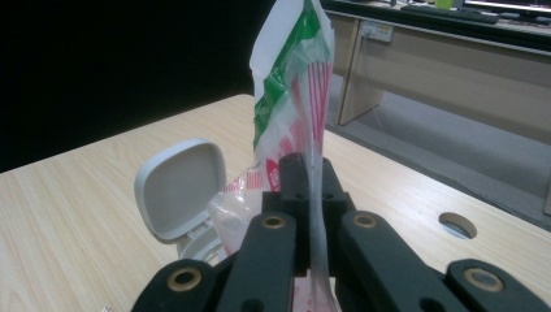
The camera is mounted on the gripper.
How broad is the lid at [181, 178]?
=> Approx. 7.5 cm
What distance separates the lid at [181, 178] from the camera?
=> Approx. 21.4 cm
